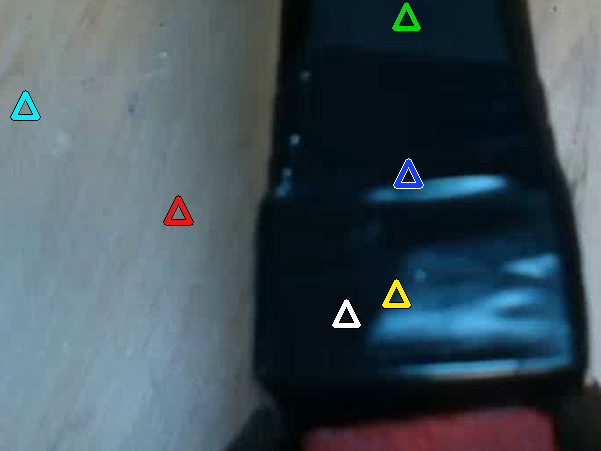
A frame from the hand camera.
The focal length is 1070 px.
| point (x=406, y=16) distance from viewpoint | 10.3 centimeters |
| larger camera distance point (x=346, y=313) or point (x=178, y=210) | Point (x=178, y=210) |
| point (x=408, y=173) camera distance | 9.4 centimeters |
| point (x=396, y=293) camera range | 9.0 centimeters |
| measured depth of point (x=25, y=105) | 21.7 centimeters |
